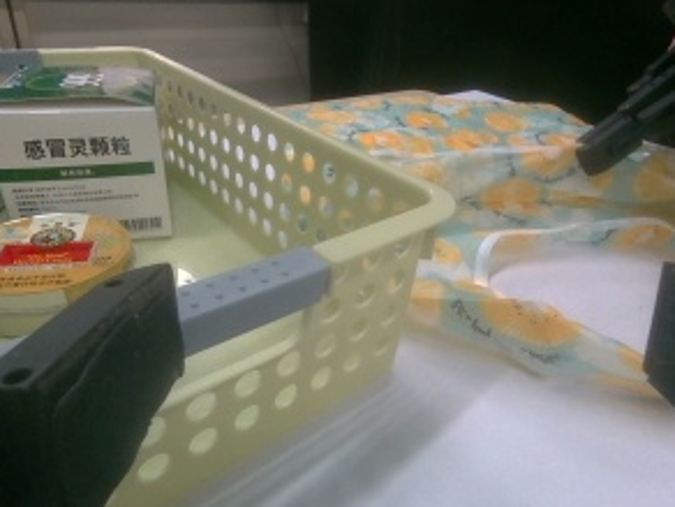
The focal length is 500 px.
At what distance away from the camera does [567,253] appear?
0.314m

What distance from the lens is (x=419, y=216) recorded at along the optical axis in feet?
0.527

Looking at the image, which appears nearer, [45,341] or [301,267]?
[45,341]

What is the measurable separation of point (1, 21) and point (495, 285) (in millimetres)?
1431

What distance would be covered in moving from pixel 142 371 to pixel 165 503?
0.100m

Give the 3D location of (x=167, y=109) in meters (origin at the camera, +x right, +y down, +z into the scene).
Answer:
(-0.112, -0.095, 0.336)

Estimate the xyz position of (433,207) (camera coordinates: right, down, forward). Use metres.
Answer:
(0.032, -0.016, 0.167)

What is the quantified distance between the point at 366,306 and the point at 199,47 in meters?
1.584

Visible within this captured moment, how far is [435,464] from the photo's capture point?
0.179 metres

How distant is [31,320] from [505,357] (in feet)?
0.673

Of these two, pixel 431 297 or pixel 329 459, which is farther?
pixel 431 297

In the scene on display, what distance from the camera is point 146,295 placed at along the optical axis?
0.083 metres

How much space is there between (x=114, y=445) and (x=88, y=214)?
0.219 m

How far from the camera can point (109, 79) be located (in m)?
0.287

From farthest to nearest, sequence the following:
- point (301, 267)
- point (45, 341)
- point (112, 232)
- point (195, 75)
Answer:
1. point (195, 75)
2. point (112, 232)
3. point (301, 267)
4. point (45, 341)

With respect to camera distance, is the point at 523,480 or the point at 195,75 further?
the point at 195,75

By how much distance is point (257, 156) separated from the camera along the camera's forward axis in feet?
0.863

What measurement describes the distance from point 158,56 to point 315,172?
175 mm

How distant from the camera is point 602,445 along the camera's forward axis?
7.48 inches

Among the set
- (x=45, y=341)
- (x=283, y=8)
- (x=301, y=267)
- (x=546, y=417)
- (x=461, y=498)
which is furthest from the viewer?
(x=283, y=8)

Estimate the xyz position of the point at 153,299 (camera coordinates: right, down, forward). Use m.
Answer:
(-0.030, 0.008, 0.084)

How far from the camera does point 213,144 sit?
29.8 cm

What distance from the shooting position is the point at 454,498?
6.59 inches
